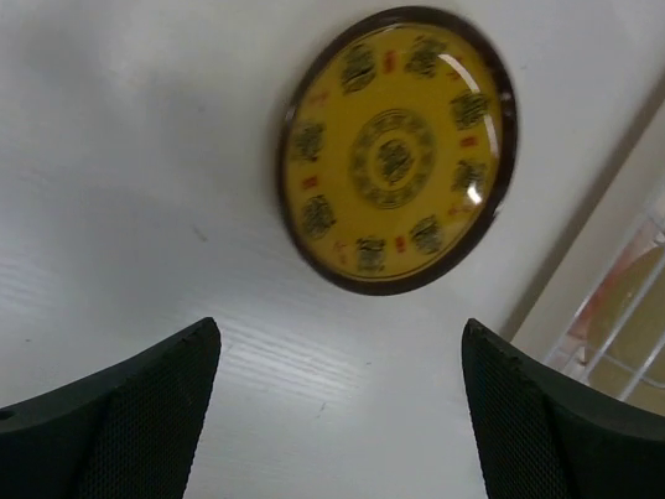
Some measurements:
Input: Do you know how far the fingertips are from the yellow plate at column 396, row 156? Answer in metres.
Output: 0.144 m
Input: How far left or right of the fingertips is the dish rack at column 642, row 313? Answer in metres.
Output: right by 0.183 m
Input: Distance the end effector must still advance to come level with the dish rack? Answer in metres.
Output: 0.091 m
